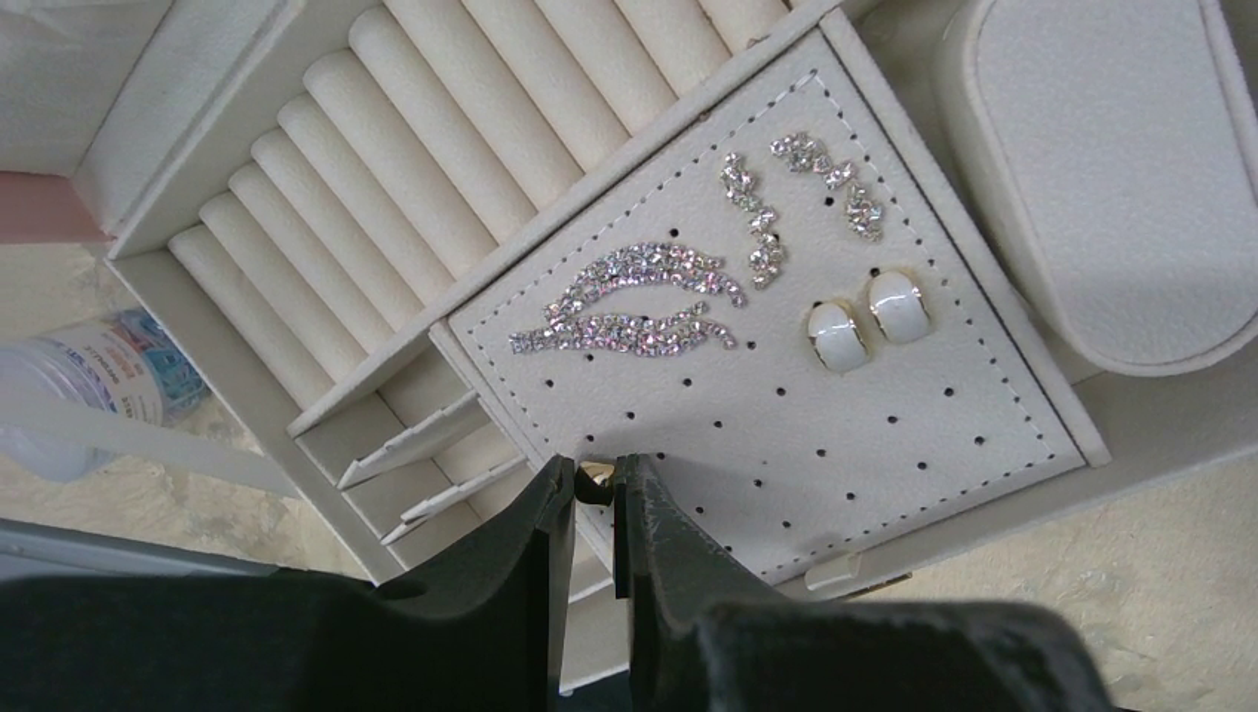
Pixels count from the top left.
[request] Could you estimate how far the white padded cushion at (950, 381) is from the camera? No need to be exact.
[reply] 12 cm
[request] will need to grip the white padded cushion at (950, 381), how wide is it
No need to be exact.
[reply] 8 cm
